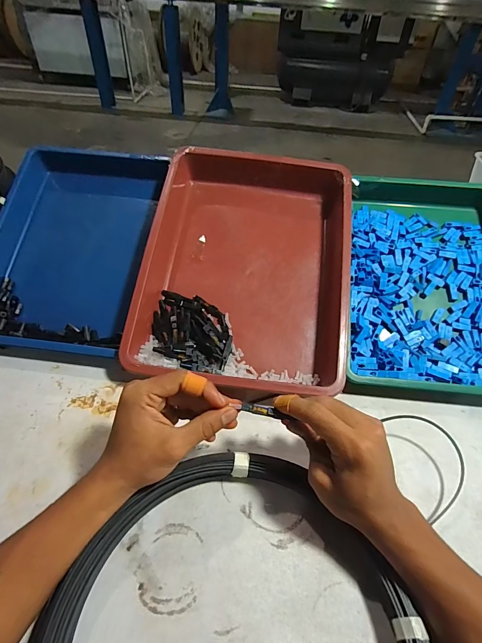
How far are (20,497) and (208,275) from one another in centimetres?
33.3

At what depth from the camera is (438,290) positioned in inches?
18.92

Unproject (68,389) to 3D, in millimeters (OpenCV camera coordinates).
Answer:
(-209, 82, 411)

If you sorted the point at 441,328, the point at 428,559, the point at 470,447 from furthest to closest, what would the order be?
the point at 441,328 → the point at 470,447 → the point at 428,559

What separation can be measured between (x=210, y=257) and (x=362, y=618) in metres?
0.435

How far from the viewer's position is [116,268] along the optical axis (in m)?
0.543

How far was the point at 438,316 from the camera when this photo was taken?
46.2 cm

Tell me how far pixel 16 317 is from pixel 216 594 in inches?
16.40

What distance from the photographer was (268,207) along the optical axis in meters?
0.544

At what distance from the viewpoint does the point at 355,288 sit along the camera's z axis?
18.27 inches

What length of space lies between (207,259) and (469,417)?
39.7 cm

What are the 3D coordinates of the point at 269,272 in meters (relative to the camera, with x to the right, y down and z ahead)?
(0.041, -0.071, 0.494)

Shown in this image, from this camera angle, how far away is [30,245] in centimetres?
51.5

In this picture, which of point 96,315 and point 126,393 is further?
point 96,315

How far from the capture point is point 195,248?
50.7cm

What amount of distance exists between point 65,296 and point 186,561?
39.2 centimetres

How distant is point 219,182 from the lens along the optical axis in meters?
0.553

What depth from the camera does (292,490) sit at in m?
0.342

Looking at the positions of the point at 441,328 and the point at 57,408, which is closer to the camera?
the point at 57,408

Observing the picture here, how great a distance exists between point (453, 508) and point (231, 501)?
220 mm

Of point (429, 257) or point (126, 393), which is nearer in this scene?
point (126, 393)

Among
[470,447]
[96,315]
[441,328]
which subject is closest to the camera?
[470,447]

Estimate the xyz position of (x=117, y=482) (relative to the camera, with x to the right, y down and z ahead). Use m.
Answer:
(-0.099, 0.130, 0.270)
